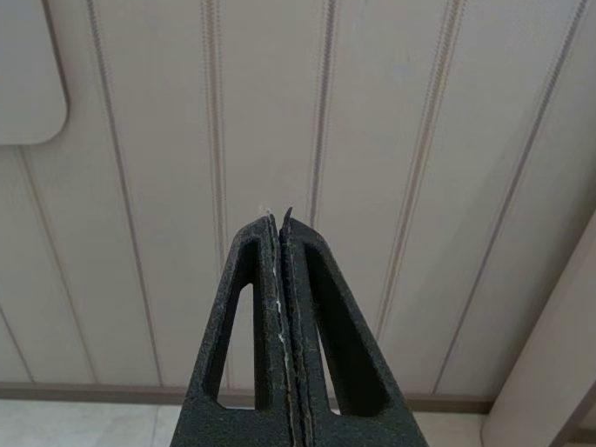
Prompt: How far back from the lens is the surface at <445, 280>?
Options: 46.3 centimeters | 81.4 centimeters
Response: 81.4 centimeters

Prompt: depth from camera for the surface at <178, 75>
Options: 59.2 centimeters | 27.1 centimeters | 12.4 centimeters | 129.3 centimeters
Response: 59.2 centimeters

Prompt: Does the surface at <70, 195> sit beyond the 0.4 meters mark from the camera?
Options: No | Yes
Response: Yes

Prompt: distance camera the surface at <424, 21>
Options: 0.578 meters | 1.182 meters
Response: 0.578 meters

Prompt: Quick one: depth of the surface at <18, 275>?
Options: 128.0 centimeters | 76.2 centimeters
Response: 76.2 centimeters

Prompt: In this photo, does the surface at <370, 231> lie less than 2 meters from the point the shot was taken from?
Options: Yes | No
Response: Yes

